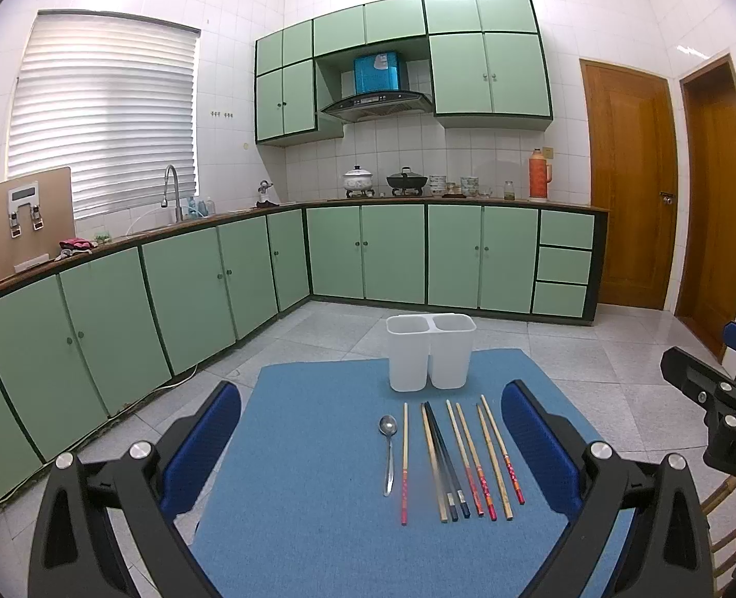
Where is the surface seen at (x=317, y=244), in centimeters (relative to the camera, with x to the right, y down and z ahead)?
(-38.4, -41.7, 239.5)

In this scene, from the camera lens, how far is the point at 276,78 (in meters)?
2.127

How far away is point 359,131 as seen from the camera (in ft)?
8.207

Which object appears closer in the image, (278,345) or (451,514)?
(451,514)

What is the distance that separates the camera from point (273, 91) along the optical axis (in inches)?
85.83

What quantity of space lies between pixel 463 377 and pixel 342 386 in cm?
22.6

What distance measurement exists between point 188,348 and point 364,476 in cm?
143.5

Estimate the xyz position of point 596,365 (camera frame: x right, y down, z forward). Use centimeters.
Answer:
(122.9, 36.3, 135.8)

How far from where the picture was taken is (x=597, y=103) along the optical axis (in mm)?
1625

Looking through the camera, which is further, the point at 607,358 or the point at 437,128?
the point at 437,128

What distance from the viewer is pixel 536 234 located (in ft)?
5.726

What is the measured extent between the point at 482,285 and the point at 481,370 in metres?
1.512

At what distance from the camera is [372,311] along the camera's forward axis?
2.299 meters

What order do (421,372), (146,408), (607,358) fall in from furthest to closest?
(607,358)
(146,408)
(421,372)

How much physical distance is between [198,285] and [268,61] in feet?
6.833

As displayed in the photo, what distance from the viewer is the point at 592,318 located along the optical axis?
1.741 metres

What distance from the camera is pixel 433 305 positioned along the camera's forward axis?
2.191 metres

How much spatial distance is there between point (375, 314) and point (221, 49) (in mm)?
2533

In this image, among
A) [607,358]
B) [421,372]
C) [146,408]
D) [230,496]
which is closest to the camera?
[230,496]

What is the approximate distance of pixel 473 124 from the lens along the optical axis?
6.511ft

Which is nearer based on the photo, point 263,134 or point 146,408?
point 146,408

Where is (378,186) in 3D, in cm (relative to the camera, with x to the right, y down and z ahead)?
(8.7, -96.6, 260.4)

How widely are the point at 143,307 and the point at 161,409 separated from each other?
19.34 inches
